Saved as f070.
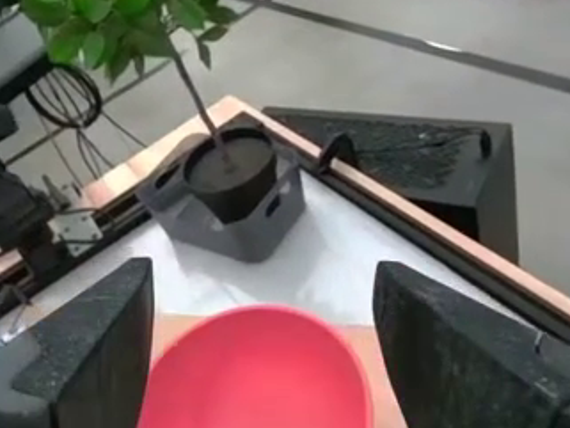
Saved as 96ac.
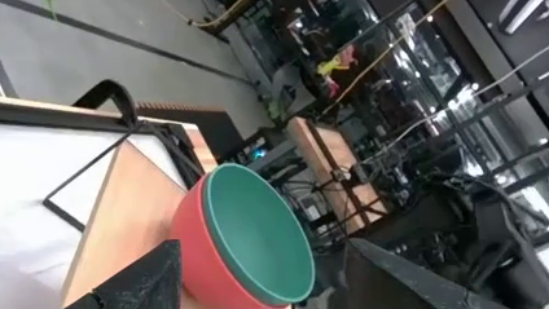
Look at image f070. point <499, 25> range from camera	295.2 cm.
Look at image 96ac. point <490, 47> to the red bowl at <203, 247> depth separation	392.0 cm.
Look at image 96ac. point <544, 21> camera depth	410.5 cm.
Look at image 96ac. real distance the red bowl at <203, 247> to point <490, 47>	456.0 cm.
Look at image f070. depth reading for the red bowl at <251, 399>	39.8 cm.
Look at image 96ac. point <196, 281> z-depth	35.3 cm.
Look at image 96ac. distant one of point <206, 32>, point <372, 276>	Point <206, 32>.
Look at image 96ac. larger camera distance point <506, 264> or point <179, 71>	Point <179, 71>.
